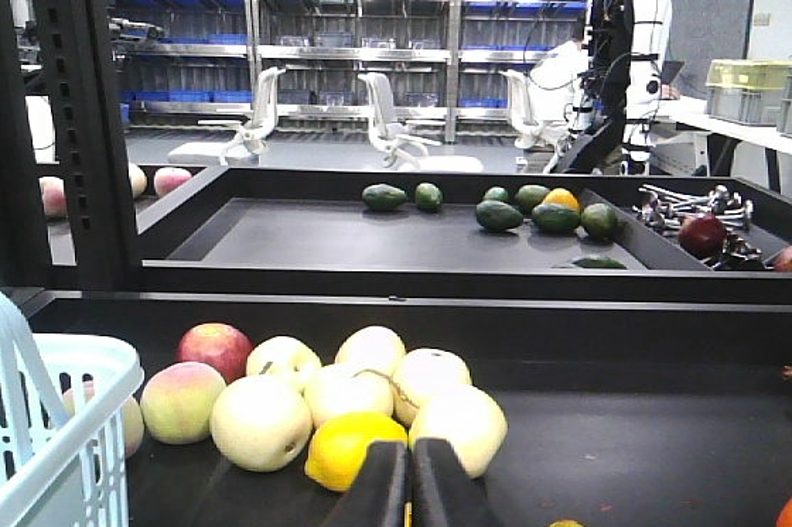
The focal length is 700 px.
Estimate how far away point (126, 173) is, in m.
0.861
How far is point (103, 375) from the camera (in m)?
0.488
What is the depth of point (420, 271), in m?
0.905
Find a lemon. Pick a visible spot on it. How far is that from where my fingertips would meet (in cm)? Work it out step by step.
Where the fingertips would meet: at (406, 492), depth ≈ 12.0 cm
Lemon: at (338, 448), depth ≈ 56.3 cm
Ahead = object depth − fingertip depth = 56.3 − 12.0 = 44.3 cm
Right of the fingertips ≈ -5.5 cm
Down from the fingertips ≈ 7.5 cm
Total distance = √(ahead² + right² + down²) = √(44.3² + (-5.5)² + 7.5²) = 45.3 cm
